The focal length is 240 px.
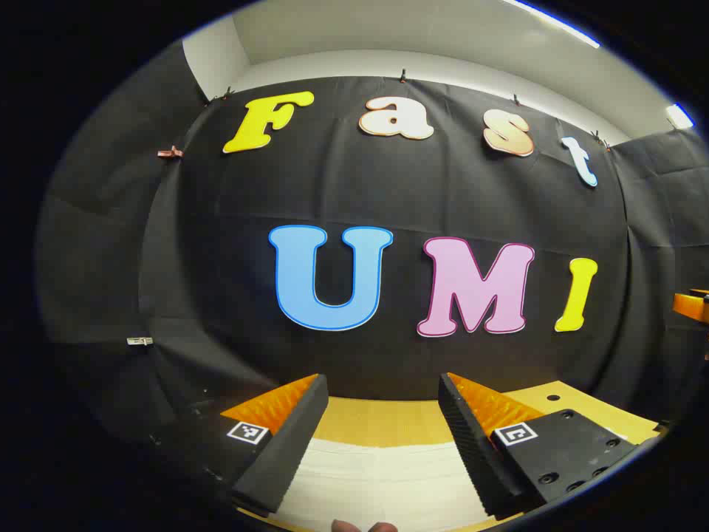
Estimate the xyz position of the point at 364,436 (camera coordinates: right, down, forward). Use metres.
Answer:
(0.008, 0.557, 0.516)

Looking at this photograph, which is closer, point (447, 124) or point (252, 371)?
point (447, 124)

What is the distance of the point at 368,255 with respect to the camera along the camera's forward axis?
0.589m

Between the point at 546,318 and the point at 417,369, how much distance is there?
452mm

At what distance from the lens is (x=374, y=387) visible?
2.166 feet

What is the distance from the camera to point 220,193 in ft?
2.021

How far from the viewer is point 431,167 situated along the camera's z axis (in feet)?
1.792

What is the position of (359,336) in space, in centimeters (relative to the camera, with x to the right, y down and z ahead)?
(1.0, 22.6, 64.1)

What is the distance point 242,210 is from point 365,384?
701 millimetres

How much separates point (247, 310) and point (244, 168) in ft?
1.593

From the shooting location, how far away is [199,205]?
630 mm

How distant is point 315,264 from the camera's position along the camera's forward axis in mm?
609

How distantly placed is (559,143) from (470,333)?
832 millimetres

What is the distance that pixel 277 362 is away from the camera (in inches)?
26.97

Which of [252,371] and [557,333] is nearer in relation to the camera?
[557,333]

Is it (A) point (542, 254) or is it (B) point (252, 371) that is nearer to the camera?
(A) point (542, 254)

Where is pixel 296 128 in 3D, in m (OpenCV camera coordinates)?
(-0.185, -0.453, 0.573)

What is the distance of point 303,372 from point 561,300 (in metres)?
0.872

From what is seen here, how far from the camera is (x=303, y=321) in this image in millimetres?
628

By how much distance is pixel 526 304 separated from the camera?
548 millimetres

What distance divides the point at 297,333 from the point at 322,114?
0.738m
